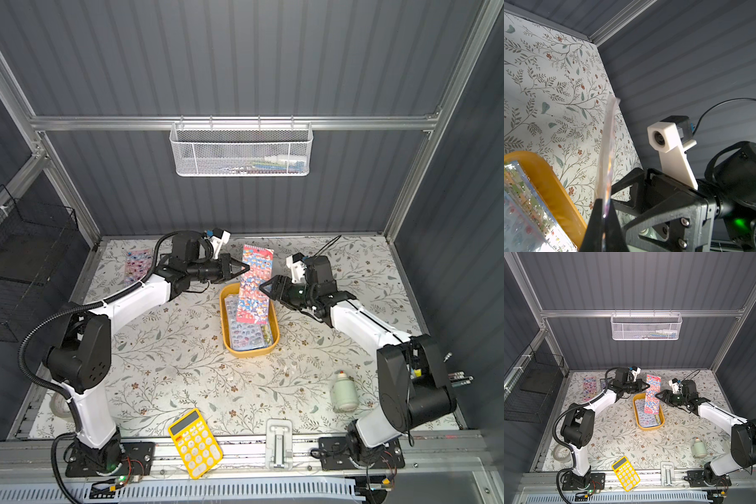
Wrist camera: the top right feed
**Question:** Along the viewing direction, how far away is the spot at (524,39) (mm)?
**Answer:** Around 276 mm.

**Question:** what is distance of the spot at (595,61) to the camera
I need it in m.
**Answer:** Somewhere near 0.552 m.

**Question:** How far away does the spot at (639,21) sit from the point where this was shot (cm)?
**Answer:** About 57.2 cm from the camera.

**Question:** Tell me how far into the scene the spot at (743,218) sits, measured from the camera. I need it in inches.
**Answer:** I'd estimate 8.6 in.

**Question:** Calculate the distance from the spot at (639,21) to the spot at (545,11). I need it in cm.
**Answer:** Somewhere around 35.5 cm.

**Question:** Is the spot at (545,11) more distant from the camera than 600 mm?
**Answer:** no

